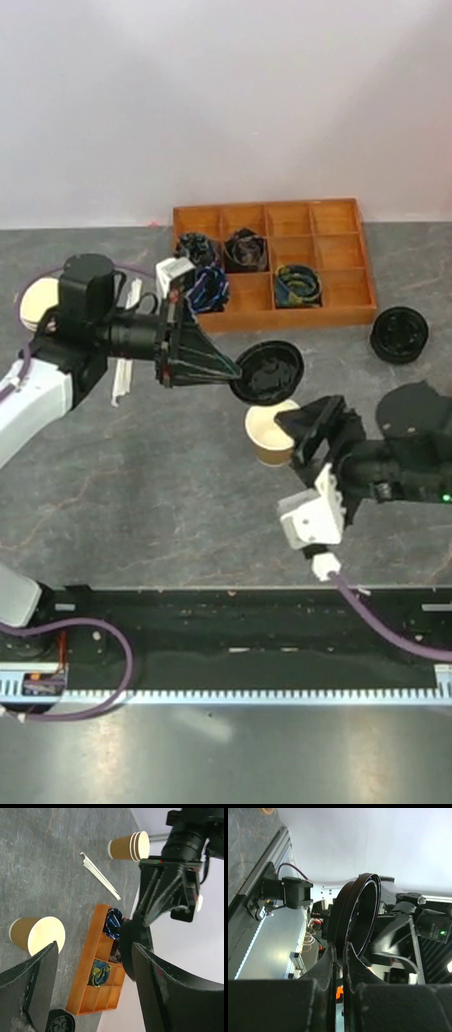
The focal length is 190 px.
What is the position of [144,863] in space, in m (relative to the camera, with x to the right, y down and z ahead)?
(0.045, -0.078, 0.263)

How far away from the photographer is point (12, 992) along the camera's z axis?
66mm

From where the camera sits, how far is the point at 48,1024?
0.465 meters

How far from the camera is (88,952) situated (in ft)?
1.902

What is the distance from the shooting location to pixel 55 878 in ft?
1.515

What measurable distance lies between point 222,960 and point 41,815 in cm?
69.7

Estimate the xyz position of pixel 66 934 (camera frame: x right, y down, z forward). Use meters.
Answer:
(-0.130, 0.040, 0.519)

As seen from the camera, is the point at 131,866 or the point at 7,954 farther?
the point at 131,866

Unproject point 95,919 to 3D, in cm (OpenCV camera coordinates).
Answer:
(-5.5, -0.1, 60.5)

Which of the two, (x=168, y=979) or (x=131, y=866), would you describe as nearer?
(x=168, y=979)

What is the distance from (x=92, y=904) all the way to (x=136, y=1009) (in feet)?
1.447

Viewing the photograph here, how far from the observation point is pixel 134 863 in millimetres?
816

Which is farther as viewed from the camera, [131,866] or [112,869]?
[131,866]

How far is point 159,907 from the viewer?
9.58 inches

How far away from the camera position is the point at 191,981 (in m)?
0.076

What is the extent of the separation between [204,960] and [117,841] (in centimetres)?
50.7

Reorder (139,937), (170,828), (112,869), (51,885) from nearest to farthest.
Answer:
(139,937), (51,885), (112,869), (170,828)

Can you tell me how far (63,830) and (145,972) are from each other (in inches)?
17.91

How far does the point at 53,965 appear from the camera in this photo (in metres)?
0.129

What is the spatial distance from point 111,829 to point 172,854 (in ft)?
1.415

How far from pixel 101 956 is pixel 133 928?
0.468 meters

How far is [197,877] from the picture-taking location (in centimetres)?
26.5

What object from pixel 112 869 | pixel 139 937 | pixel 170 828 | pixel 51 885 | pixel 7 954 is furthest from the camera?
pixel 170 828
